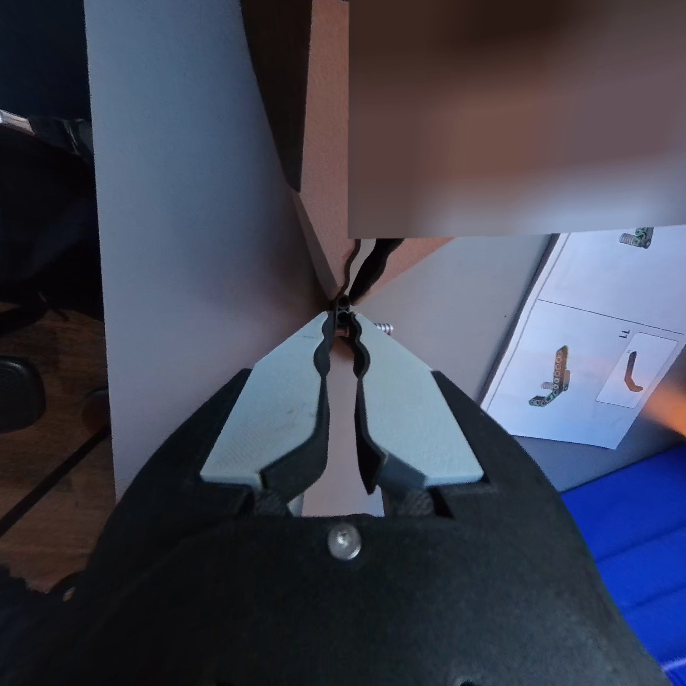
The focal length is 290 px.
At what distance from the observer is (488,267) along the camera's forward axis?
16.9cm

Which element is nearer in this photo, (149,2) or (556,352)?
(149,2)

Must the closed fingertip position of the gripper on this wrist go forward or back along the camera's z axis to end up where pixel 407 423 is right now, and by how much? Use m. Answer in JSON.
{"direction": "back", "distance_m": 0.076}

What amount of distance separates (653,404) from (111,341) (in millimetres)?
371

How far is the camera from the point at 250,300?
0.16 meters

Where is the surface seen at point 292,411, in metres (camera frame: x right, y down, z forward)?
(-0.014, 0.019, 0.080)

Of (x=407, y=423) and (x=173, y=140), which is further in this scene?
(x=173, y=140)

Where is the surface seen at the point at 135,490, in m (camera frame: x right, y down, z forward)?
(-0.044, 0.031, 0.061)

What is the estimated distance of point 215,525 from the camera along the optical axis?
55 mm

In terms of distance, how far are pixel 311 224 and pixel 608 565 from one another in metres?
0.28

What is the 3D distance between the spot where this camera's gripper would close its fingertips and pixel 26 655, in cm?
26.2

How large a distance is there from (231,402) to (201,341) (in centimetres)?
10.1

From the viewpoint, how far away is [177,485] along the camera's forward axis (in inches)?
2.44

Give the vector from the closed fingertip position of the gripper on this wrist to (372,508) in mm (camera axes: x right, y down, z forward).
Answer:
(24, 146, 76)

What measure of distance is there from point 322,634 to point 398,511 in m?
0.04

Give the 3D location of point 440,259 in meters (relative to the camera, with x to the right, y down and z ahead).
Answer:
(0.056, -0.048, 0.164)

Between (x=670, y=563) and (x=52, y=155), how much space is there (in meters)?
0.46

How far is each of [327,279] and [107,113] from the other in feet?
0.40

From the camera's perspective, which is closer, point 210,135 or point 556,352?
point 210,135

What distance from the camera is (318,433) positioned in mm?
74

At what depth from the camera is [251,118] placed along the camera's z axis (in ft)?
0.44

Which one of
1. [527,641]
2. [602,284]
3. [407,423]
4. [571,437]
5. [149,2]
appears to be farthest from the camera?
[571,437]

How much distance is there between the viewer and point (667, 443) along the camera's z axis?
0.764 feet

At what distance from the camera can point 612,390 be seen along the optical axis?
0.680ft

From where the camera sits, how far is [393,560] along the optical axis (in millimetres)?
47

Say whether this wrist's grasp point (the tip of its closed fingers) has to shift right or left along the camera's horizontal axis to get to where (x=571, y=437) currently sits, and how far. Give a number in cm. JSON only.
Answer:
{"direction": "right", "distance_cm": 17.5}

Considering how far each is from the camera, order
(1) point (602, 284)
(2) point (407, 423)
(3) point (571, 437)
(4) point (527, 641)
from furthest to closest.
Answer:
(3) point (571, 437) → (1) point (602, 284) → (2) point (407, 423) → (4) point (527, 641)
